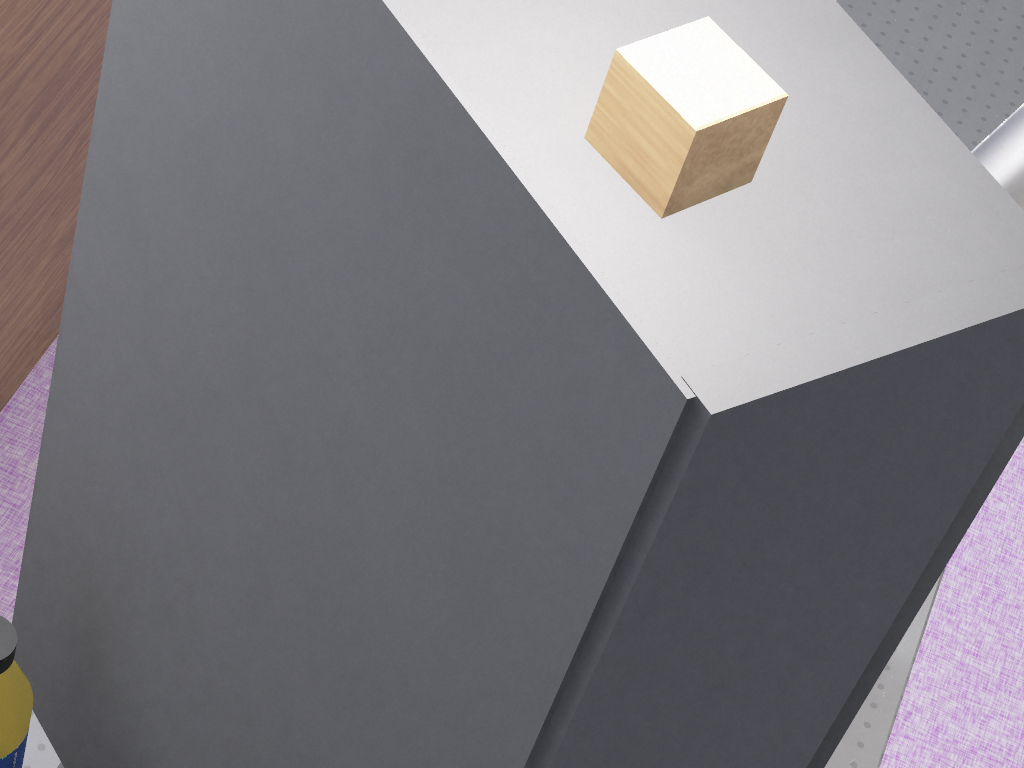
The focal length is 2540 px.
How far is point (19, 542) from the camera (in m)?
2.412
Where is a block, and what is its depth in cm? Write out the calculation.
Location: (684, 116)
Edges: (622, 176), (745, 53)
Size in pixels = sqrt((745 - 622)**2 + (176 - 53)**2) = 174 px
Physical size ~ 5.9 cm
Depth = focal length * physical size / size in pixels = 2540 * 5.9 / 174 = 86.1 cm
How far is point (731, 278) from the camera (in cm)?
85.2
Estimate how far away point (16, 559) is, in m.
2.398
